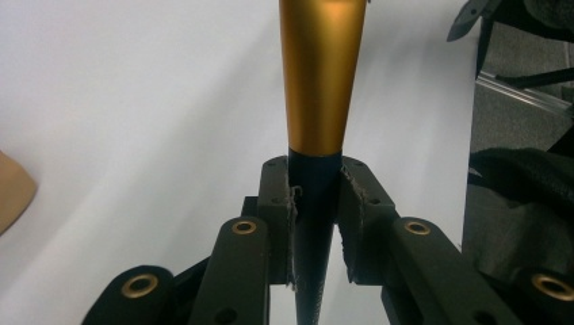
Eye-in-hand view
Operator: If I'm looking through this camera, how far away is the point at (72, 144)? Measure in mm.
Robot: 224mm.
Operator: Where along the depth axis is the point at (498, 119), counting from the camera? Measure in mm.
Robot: Estimated at 1240mm.
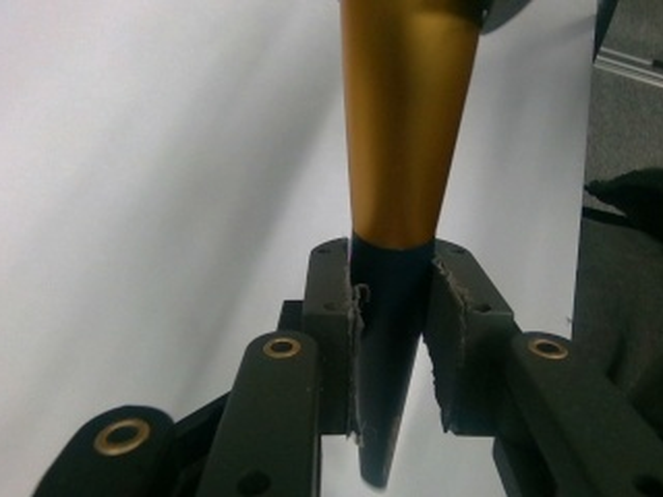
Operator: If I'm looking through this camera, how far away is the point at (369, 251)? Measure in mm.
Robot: 92mm.
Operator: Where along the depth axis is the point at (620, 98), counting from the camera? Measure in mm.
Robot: Estimated at 1225mm.
